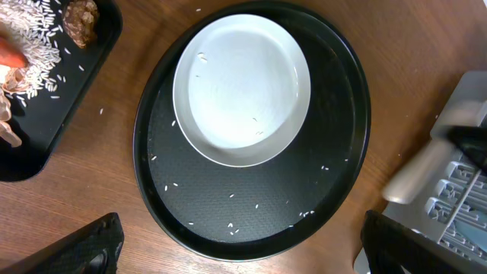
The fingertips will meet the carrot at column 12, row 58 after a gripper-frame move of 0.207 m left, 0.040 m up and 0.156 m forward.
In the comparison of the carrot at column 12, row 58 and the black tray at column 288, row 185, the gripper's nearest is the carrot.
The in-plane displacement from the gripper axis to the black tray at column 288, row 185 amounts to 0.068 m right and 0.169 m down.
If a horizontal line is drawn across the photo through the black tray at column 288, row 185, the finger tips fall below it.
